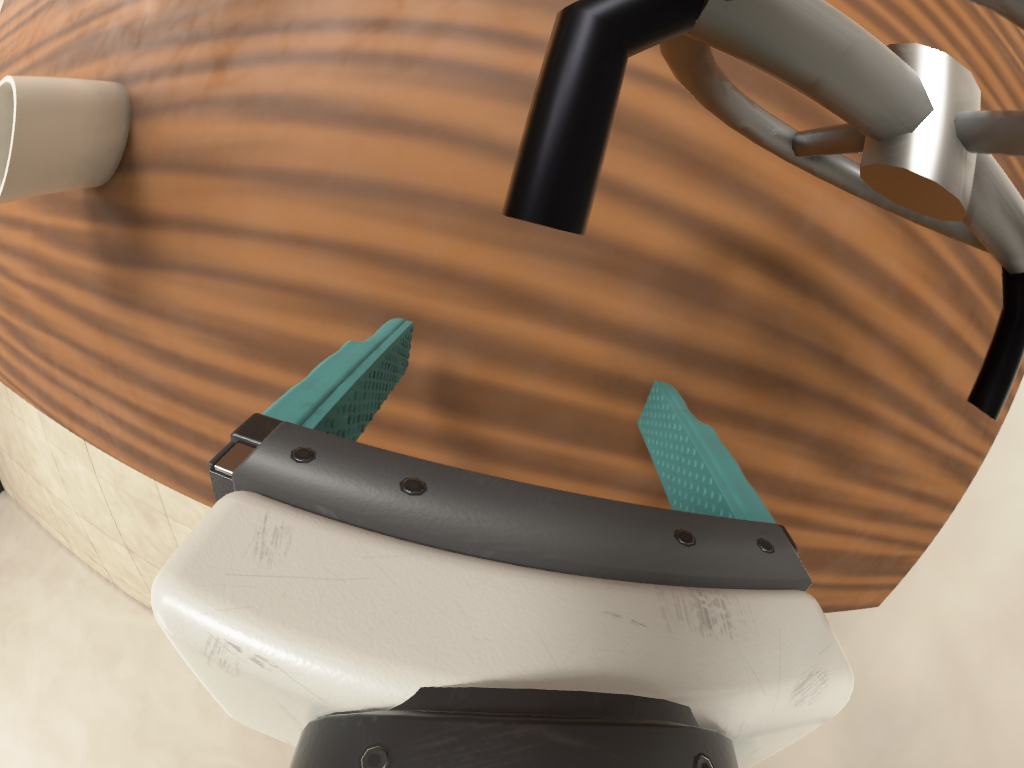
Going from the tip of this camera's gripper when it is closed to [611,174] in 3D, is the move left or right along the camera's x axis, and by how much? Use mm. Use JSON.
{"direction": "right", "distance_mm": 38}

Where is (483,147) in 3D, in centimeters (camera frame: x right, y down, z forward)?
(-1.3, -10.9, 17.1)

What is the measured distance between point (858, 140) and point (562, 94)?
3.79 inches

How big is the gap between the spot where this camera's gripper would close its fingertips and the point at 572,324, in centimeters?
3.8

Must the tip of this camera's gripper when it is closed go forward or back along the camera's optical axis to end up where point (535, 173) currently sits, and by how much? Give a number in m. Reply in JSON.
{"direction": "back", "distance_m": 0.121}

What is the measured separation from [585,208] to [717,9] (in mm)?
49

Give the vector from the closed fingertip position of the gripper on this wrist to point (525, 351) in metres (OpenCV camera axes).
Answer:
(-0.002, -0.012, 0.026)

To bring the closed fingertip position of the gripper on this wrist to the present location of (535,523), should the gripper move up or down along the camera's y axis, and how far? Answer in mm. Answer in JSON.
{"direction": "down", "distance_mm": 27}

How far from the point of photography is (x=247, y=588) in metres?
0.040

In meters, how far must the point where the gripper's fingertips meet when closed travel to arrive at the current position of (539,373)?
0.031

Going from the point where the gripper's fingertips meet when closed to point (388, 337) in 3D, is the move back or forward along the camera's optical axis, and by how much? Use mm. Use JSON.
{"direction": "back", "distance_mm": 31}

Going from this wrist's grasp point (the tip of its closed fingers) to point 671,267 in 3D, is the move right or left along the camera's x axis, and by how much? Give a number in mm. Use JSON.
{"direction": "right", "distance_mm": 70}

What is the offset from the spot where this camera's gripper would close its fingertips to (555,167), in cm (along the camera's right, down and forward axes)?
(-0.1, -3.2, -12.3)

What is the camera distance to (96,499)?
1481mm

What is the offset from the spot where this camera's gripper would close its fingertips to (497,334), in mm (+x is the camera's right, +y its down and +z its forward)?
(-16, -21, 23)

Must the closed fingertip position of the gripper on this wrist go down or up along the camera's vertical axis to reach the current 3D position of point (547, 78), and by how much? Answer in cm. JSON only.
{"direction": "up", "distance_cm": 4.9}

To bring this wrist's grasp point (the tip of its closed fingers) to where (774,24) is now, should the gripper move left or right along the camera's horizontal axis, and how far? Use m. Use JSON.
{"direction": "right", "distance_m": 0.040}

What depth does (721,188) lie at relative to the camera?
6.73 inches

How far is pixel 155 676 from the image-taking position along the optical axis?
60.80 inches
